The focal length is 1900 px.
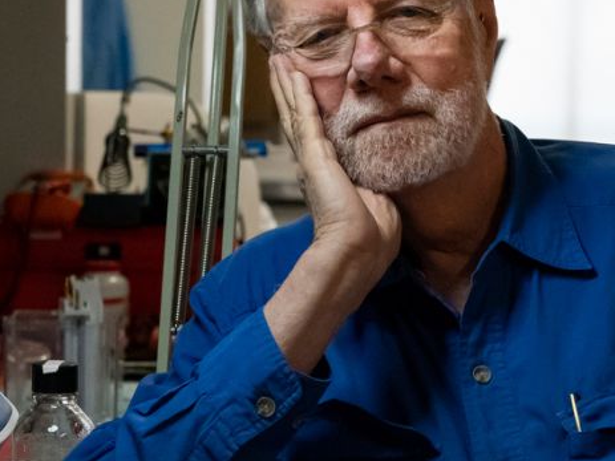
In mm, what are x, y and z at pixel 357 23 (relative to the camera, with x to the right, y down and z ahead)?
(46, -188, 1731)

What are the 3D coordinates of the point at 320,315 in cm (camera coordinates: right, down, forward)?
(1, 7, 156)

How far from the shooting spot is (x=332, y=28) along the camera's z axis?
1737mm

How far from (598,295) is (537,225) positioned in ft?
0.28

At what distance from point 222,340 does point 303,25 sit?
31 centimetres

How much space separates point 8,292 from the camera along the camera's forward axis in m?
2.57

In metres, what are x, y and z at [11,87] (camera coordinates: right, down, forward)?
(-0.42, -0.21, 2.76)

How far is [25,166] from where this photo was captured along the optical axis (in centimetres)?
278

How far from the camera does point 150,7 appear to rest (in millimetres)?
3852

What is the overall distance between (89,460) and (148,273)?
0.96 meters

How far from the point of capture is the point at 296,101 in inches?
67.9

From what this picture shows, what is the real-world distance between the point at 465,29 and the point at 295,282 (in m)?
0.34

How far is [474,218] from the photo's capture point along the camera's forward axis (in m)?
1.75

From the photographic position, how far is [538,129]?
353 inches

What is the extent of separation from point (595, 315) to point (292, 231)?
0.99 ft

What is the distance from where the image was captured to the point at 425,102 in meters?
1.71

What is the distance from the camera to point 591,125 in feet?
29.2
